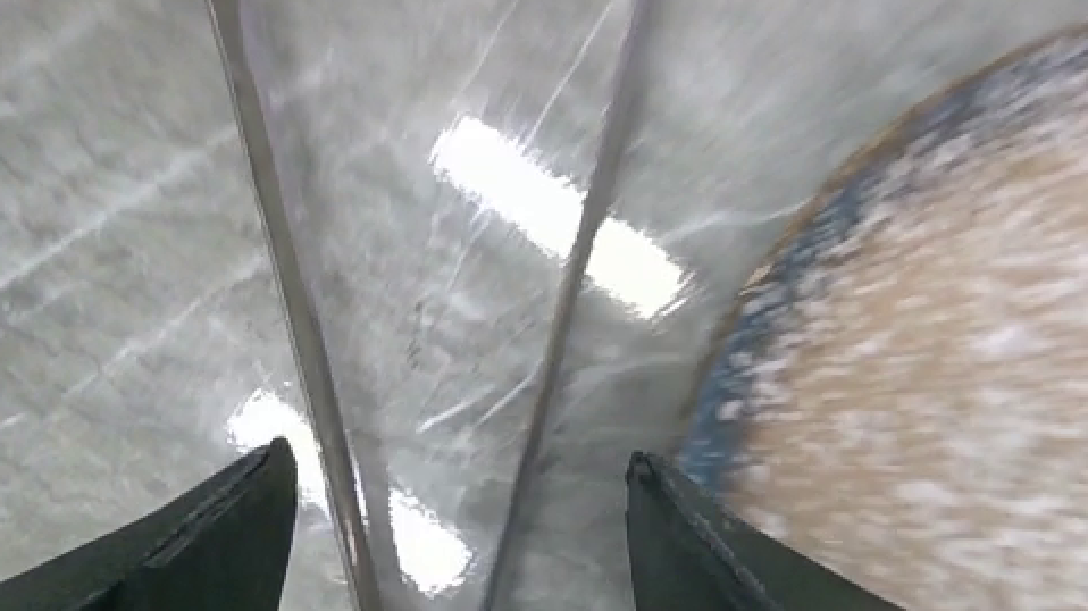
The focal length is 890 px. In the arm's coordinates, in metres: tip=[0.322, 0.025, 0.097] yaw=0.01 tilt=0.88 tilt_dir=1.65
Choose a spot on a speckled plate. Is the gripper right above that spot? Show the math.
Speckled plate: at (964, 389)
Spot straight below the gripper: (504, 427)
Error right in the picture ≈ 0.116 m
Error up in the picture ≈ 0.012 m
Picture right, in the arm's axes = (cos(yaw), sin(yaw)) = (cos(0.01), sin(0.01)) = (1.000, 0.010)
Picture up, in the arm's axes = (-sin(yaw), cos(yaw)) = (-0.010, 1.000)
Move = error right × picture right + error up × picture up = 0.116 × (1.000, 0.010) + 0.012 × (-0.010, 1.000) = (0.116, 0.013) m
Target = tip + move = (0.322, 0.025) + (0.116, 0.013) = (0.438, 0.038) m
Distance to move = √(0.116² + 0.013²) = 0.117 m
Lined up (within 0.02 m)? 0.117 ≥ 0.02, so no
